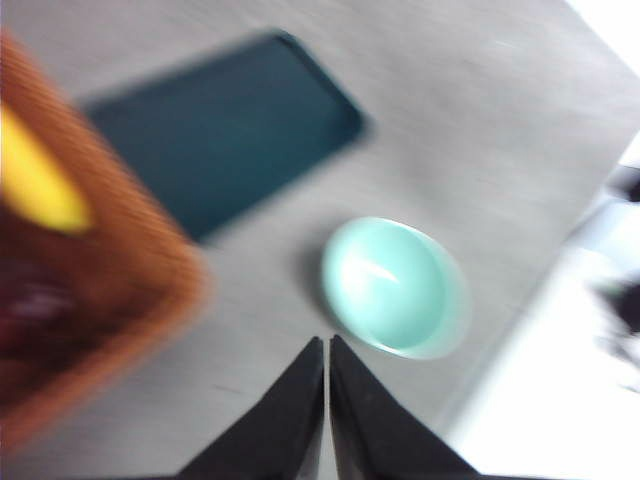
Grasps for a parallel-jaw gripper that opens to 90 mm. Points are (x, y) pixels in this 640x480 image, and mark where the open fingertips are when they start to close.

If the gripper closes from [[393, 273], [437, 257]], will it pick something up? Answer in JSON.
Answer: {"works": true}

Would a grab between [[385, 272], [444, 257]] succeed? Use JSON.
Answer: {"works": true}

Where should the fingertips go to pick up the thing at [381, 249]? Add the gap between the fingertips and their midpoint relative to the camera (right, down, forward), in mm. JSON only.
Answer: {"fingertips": [[393, 296], [450, 353]], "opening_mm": 75, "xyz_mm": [89, 80, 431]}

